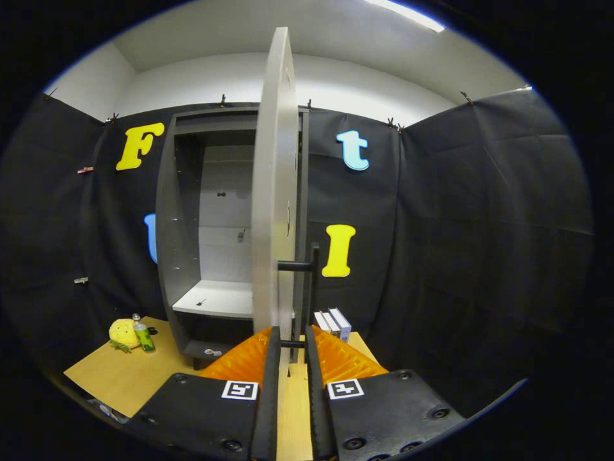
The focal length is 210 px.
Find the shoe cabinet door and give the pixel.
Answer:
(274, 186)

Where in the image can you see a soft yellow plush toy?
(123, 333)

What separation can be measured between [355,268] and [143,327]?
3.434ft

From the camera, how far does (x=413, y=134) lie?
96.7cm

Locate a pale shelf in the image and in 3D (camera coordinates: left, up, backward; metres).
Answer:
(217, 298), at (0.265, -0.231, -0.551)

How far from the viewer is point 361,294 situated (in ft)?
3.69

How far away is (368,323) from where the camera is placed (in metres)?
1.15

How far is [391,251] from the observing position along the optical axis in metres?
1.14

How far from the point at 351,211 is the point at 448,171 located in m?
0.56

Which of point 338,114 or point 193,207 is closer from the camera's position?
point 193,207

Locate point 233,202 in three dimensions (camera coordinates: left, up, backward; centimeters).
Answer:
(26.5, 12.1, -72.5)

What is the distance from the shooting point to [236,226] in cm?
73.4

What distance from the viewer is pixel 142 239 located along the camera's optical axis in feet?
2.44

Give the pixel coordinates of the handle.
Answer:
(315, 266)

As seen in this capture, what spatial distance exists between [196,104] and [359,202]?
106.2cm

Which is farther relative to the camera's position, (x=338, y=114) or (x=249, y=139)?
(x=338, y=114)

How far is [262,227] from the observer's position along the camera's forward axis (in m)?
0.14

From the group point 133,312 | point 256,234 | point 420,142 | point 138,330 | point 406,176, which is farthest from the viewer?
point 406,176

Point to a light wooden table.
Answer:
[121,378]

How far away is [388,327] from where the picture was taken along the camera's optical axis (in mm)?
1042

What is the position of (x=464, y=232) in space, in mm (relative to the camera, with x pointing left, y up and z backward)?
(-642, 1, -680)

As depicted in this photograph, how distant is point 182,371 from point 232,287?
41.2 centimetres
